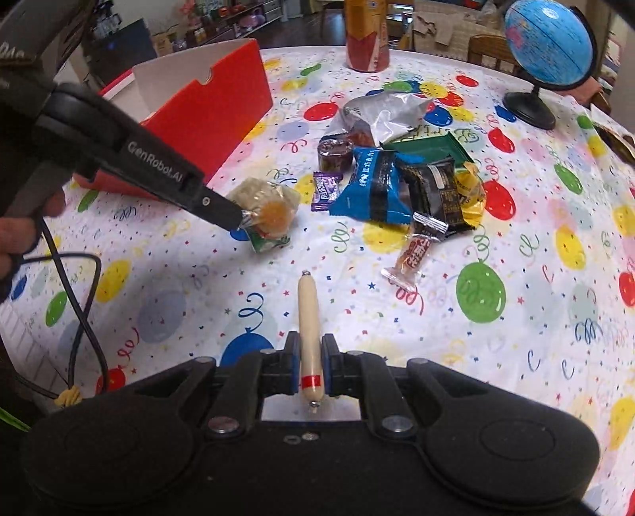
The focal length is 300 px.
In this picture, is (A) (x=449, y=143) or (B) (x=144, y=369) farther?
(A) (x=449, y=143)

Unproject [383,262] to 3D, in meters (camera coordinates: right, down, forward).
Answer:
(0.055, -0.006, 0.222)

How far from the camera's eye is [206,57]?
12.61 inches

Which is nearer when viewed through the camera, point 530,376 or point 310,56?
point 530,376

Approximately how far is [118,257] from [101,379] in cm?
13.0

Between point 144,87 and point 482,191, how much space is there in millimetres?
543

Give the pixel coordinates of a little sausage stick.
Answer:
(309, 318)

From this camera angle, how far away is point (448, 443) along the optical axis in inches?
1.83

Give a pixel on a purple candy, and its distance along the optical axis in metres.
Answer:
[325, 188], 0.257 metres

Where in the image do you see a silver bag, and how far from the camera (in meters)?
(378, 115), 0.293 meters

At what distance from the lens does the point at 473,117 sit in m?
0.310

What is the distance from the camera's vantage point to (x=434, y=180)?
0.682 feet

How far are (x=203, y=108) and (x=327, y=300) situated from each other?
225 millimetres

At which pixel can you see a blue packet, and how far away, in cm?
[373, 187], 22.2 cm

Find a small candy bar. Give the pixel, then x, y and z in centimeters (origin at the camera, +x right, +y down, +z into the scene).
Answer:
[415,252], at (7.4, -1.3, 20.3)

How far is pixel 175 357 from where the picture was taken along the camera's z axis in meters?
0.204

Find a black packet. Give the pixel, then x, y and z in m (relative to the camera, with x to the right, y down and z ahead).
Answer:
(433, 190), at (0.093, -0.061, 0.207)

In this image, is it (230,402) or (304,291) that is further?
(304,291)

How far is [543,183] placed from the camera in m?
0.241

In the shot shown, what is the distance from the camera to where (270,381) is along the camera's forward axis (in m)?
0.091

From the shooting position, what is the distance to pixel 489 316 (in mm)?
187

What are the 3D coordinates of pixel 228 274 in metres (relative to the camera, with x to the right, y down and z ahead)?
(-0.068, 0.004, 0.235)

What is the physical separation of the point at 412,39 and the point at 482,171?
181.2 centimetres
